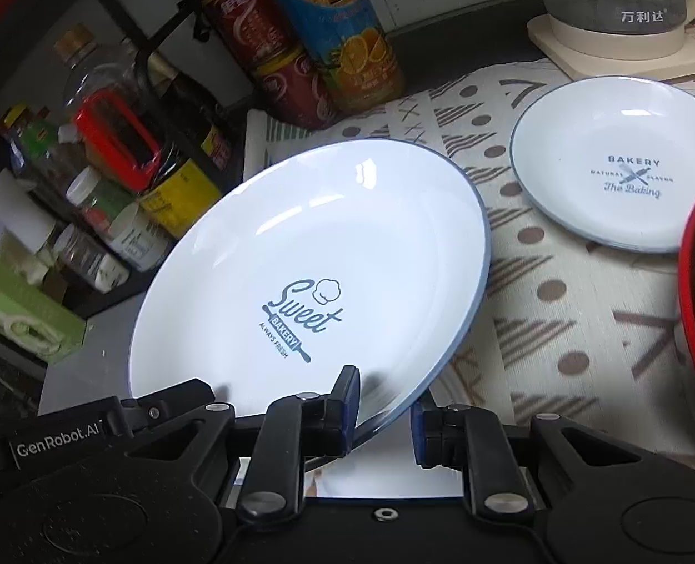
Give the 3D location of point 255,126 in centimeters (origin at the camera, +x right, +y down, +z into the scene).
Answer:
(-8.9, -14.8, 37.0)

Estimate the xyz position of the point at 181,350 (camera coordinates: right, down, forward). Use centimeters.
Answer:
(-8.9, 3.6, 20.7)

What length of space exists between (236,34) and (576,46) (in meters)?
0.33

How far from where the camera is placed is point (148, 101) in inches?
9.96

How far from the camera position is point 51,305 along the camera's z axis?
16.67 inches

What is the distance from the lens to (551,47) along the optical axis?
31.5 cm

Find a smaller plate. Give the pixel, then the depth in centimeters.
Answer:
(622,162), 24.0 centimeters

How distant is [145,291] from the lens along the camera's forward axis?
16.88 inches

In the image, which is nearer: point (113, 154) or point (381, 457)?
point (381, 457)

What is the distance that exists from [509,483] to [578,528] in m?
0.02

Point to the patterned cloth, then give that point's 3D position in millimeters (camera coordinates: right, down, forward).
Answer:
[556,307], at (119, 14, 216)

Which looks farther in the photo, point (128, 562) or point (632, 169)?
point (632, 169)

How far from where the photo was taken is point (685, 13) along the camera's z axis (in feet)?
0.70

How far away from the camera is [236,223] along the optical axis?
0.768 feet

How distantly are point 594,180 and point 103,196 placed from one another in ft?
1.44

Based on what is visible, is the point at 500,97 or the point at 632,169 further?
the point at 500,97

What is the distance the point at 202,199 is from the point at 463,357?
0.818 ft

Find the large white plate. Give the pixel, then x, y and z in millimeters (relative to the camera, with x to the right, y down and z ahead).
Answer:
[311,273], at (-18, -4, 211)

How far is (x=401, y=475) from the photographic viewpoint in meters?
0.20

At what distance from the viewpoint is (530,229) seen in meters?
0.25
